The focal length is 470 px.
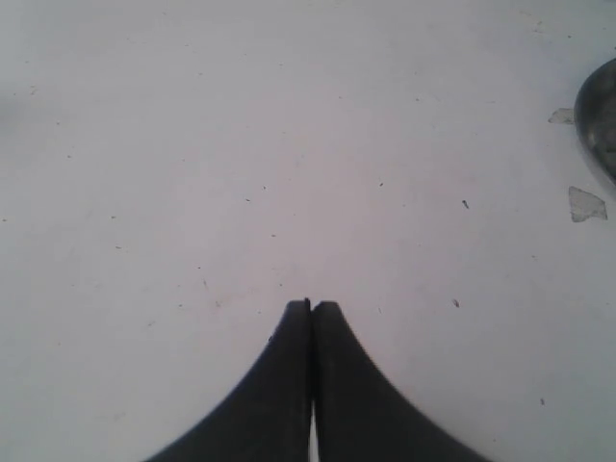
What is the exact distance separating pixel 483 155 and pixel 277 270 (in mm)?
164

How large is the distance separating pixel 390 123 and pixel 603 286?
175 mm

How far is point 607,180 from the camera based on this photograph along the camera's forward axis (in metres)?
0.30

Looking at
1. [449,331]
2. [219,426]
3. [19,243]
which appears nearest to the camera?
[219,426]

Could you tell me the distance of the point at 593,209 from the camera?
281mm

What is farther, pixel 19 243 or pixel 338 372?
pixel 19 243

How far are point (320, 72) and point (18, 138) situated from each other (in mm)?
247

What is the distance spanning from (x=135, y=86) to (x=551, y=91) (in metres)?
0.34

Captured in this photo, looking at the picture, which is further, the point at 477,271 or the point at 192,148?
the point at 192,148

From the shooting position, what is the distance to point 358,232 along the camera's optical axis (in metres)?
0.28

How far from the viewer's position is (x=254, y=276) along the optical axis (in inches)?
10.28

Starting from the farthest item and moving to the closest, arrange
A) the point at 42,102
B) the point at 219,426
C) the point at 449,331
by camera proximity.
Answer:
the point at 42,102
the point at 449,331
the point at 219,426

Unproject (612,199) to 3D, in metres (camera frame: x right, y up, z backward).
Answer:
(0.182, 0.006, -0.285)

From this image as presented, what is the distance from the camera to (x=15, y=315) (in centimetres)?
25.4

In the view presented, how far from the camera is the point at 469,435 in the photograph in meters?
0.20

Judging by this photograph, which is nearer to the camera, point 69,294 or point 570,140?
point 69,294

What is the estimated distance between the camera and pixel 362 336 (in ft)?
0.76

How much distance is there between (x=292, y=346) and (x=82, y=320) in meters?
0.20

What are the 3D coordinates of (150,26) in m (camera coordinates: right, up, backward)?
(-0.165, 0.193, -0.505)

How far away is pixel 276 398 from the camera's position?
75mm

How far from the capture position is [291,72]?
417mm

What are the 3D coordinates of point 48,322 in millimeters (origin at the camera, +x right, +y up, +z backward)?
(-134, -59, -249)

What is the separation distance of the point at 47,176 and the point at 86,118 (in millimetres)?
71
